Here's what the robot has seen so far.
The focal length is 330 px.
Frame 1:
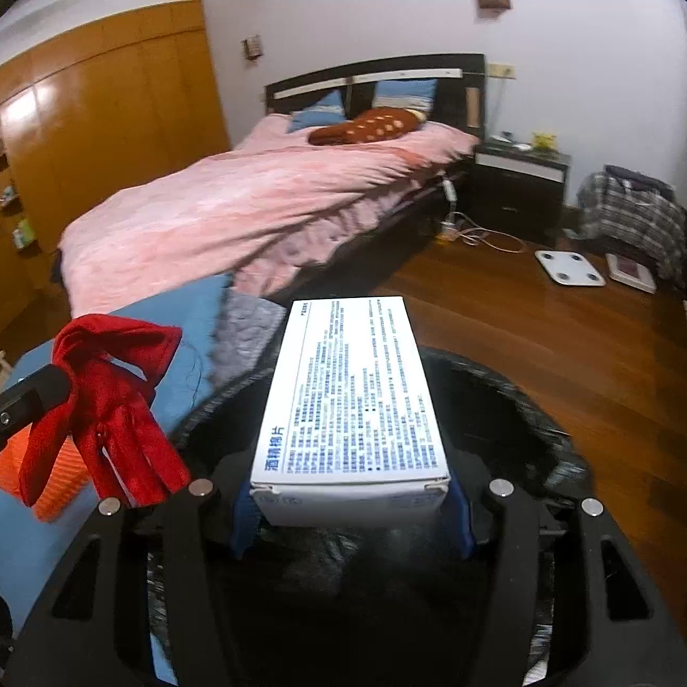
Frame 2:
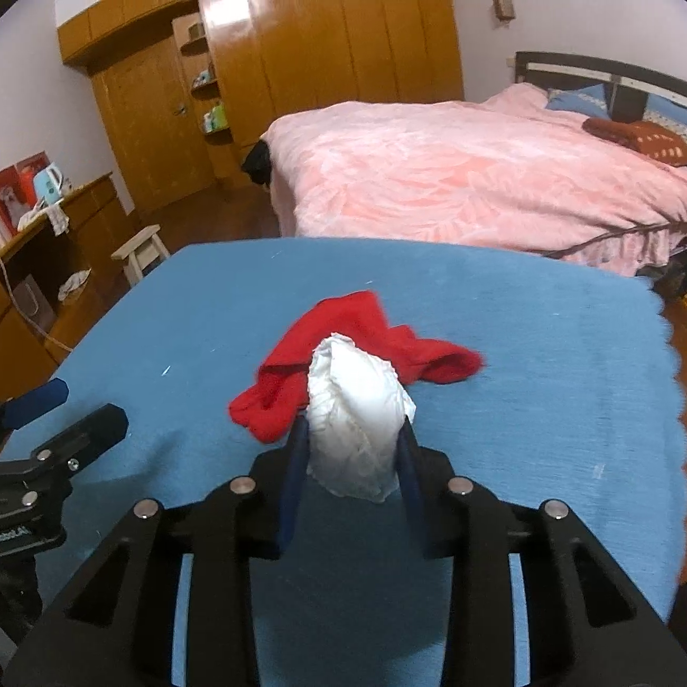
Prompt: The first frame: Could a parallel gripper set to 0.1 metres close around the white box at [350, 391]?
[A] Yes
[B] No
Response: [A]

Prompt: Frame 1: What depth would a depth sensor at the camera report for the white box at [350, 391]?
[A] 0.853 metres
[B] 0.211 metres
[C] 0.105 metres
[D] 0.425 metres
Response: [C]

